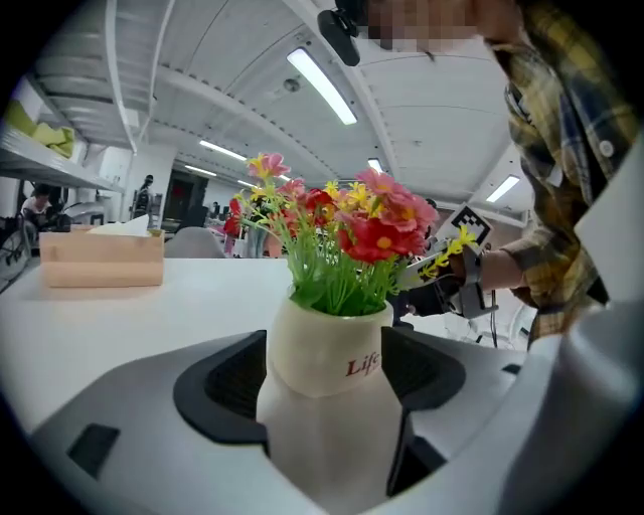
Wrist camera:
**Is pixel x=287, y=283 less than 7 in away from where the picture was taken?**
no

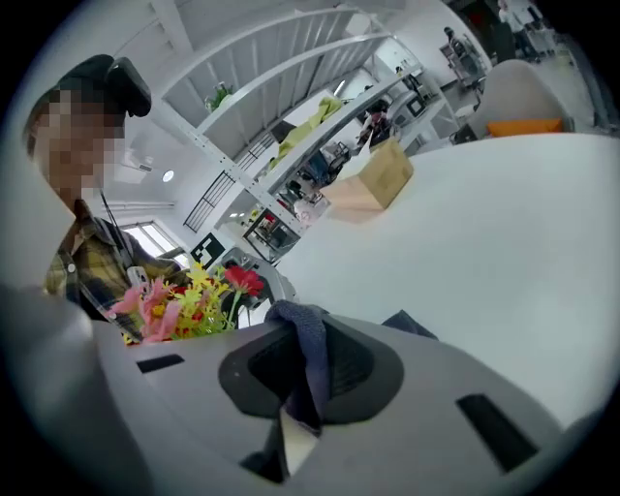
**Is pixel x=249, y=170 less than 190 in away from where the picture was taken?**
no

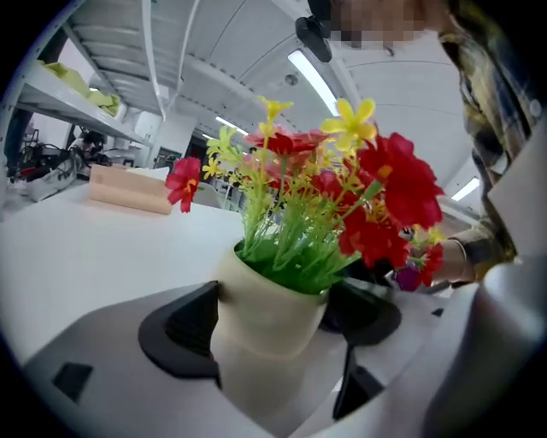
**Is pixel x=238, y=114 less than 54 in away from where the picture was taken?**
no

